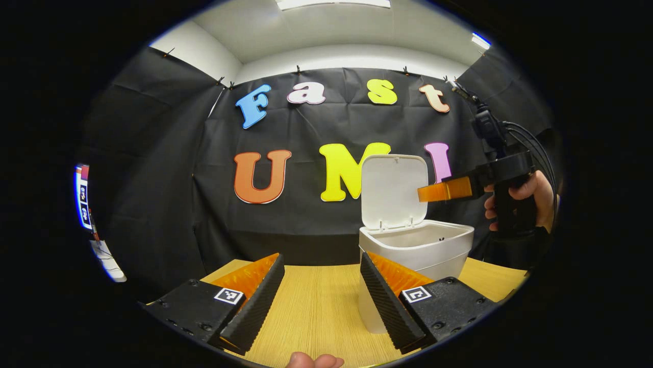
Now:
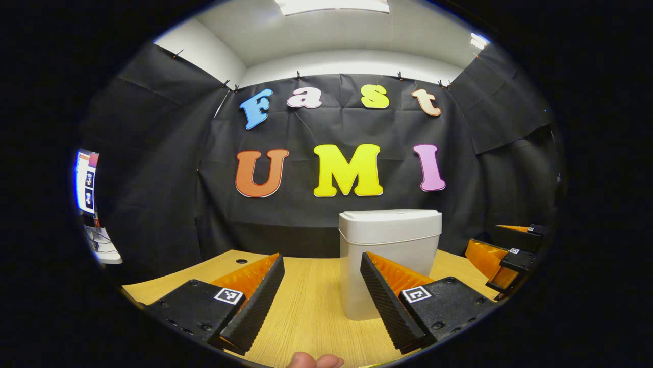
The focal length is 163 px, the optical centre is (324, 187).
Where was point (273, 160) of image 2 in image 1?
[274, 162]
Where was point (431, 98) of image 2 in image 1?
[439, 94]
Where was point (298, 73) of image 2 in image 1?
[298, 68]
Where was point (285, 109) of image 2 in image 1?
[285, 106]
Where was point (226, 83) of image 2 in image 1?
[221, 80]
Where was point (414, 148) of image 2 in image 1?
[425, 147]
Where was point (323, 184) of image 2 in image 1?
[330, 188]
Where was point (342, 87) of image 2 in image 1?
[346, 82]
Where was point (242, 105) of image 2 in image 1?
[238, 103]
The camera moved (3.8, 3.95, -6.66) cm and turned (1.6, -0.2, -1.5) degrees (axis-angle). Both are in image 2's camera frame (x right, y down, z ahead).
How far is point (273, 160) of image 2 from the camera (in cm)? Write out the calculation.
Match in image 1: (274, 162)
Lens distortion: small
Corrected for the turn = (274, 162) rotated by (-1.6, 0.2, 1.5) degrees = (275, 165)
Shift in y = 165 − 160 = 5 px, too small to triangulate
Estimated depth ≈ 80.4 cm
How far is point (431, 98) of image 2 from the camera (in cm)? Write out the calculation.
Match in image 1: (439, 94)
Lens distortion: too large to triangulate
Estimated depth ≈ 79.3 cm
